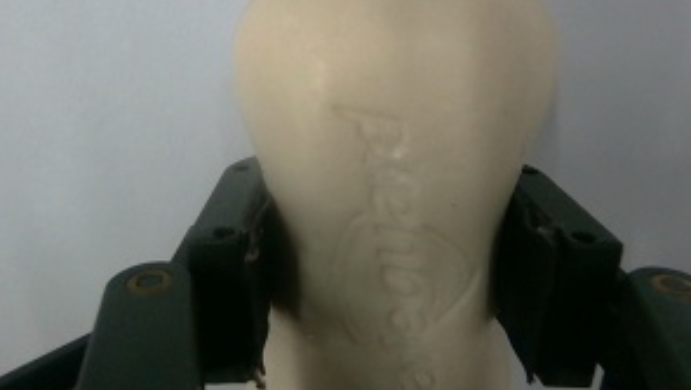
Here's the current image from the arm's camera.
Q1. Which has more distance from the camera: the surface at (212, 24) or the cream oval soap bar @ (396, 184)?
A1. My answer is the surface at (212, 24).

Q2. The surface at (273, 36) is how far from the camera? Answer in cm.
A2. Looks like 6.6 cm.

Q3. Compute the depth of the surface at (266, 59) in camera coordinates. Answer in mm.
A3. Close to 67 mm.

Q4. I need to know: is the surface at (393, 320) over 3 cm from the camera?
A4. yes

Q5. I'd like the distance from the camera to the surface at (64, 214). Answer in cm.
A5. It's 12.1 cm away.

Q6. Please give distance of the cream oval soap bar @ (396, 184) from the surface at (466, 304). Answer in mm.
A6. Somewhere around 21 mm.

